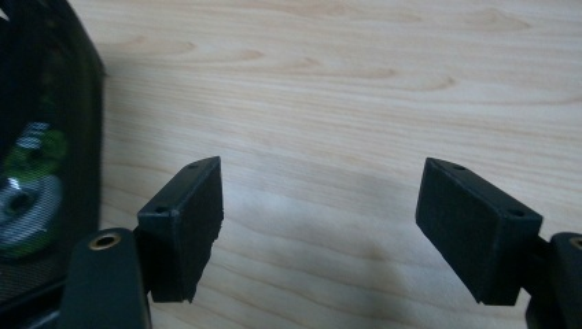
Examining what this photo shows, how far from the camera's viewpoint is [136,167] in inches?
6.04

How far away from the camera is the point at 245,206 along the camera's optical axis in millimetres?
138

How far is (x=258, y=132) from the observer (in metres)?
0.16

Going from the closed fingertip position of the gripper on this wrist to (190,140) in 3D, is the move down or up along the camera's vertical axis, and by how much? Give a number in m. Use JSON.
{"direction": "up", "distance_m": 0.019}

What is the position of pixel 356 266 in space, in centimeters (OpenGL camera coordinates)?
(2.6, -4.1, -12.0)

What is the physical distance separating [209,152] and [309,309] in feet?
0.29

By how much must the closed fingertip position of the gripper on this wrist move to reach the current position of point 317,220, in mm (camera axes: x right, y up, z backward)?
(3, -18, -19)

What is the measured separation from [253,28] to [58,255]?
0.18m

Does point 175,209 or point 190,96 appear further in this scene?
point 190,96

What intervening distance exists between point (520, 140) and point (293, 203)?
0.12 m

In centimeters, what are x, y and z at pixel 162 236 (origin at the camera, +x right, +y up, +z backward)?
(-2.9, -1.7, -6.8)

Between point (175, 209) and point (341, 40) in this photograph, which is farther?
point (341, 40)

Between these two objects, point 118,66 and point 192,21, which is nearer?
point 118,66

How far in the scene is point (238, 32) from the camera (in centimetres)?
21.0

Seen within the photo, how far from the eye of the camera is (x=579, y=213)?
12.5 cm

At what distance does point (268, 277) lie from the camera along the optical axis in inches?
4.74

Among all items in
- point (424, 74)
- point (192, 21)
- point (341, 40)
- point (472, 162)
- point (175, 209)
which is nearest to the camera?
point (175, 209)

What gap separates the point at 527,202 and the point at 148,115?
196 millimetres

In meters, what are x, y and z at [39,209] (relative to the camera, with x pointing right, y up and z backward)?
(-0.103, -0.018, -0.121)

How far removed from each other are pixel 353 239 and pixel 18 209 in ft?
0.45

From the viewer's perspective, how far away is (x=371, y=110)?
0.16 meters

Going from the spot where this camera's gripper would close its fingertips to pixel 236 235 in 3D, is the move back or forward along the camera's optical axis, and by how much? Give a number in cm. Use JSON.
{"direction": "forward", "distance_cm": 1.8}

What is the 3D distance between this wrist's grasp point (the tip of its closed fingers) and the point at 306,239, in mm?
30

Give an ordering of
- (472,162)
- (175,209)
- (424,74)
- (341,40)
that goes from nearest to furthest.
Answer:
(175,209) < (472,162) < (424,74) < (341,40)

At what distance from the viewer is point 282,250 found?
0.13 m

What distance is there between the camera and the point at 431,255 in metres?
0.12
